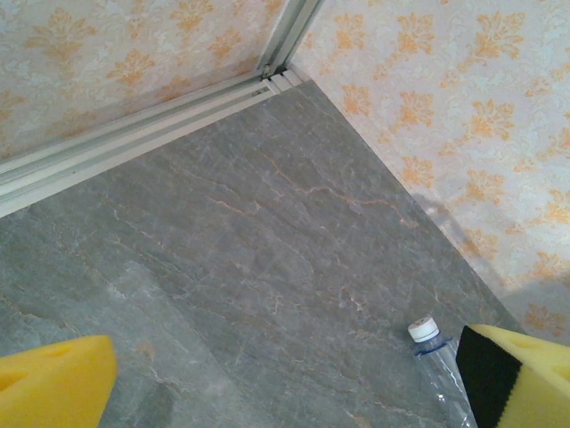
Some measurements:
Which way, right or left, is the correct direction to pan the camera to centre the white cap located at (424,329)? Right
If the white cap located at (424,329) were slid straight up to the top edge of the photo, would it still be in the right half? Yes
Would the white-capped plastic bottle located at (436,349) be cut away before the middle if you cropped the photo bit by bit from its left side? No
